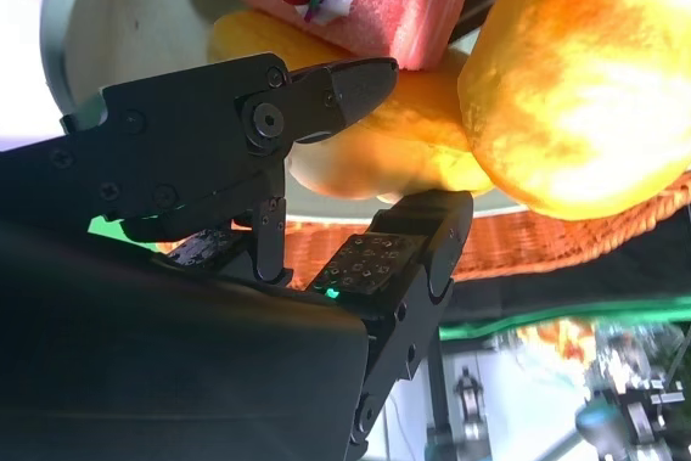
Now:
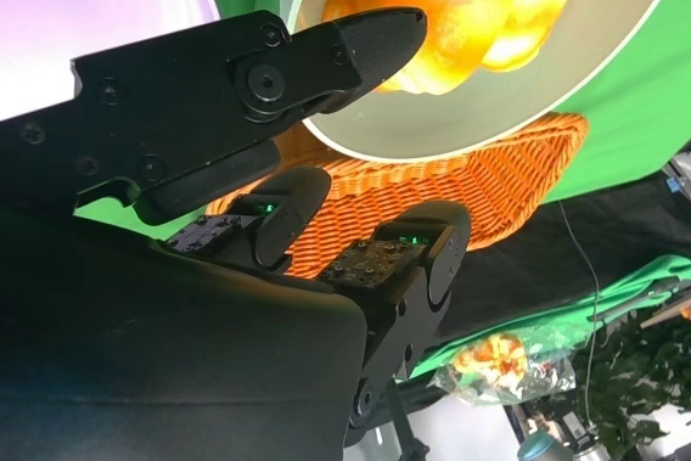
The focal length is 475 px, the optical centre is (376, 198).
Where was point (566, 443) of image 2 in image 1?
[626, 432]
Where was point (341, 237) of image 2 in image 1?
hidden
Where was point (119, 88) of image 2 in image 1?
on the gripper
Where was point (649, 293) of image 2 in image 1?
out of view
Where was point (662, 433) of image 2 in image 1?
out of view
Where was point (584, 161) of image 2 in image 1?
out of view
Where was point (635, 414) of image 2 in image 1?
out of view
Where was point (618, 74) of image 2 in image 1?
out of view
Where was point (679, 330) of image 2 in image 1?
out of view
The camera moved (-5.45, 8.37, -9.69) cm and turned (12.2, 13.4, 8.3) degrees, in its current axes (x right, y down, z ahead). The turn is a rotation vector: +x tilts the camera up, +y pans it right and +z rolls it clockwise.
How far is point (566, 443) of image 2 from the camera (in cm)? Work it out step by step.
In image 1: (626, 432)
Lens distortion: small
Without the rotation = (626, 432) rotated by (-12.2, -13.4, -8.3) degrees = (557, 507)
Parallax in y = 507 - 443 = 64 px
Pixels from centre = 507 - 198 = 309 px
Depth = (focal length · move down - pixels from centre · move ahead) / parallax = (475 · 8.37 - 309 · (-9.69)) / 64 = (3975.75 - (-2994.21)) / 64 = 6969.96 / 64 = 108.9 cm
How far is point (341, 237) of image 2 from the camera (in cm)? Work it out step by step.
In image 1: hidden, so can't triangulate
Depth by eye ≈ 44.5 cm
